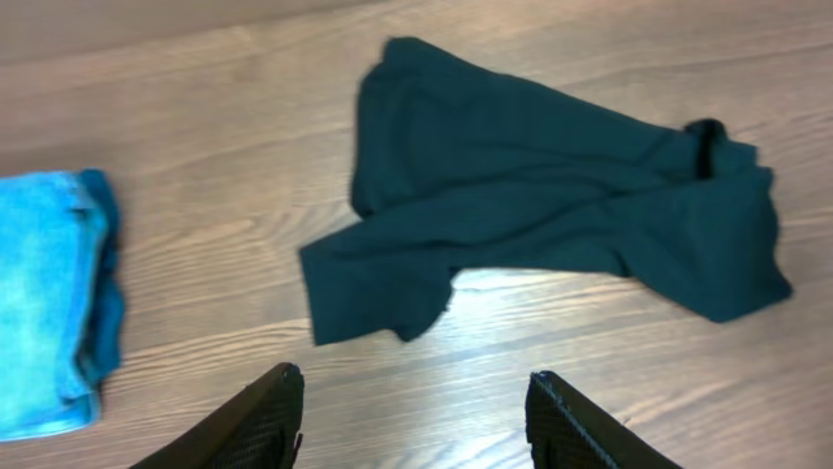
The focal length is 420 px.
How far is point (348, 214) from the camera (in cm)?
49.1
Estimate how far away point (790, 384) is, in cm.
46.3
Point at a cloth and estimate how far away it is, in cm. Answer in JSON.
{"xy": [513, 177], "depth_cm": 49.4}
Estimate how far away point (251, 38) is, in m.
0.53
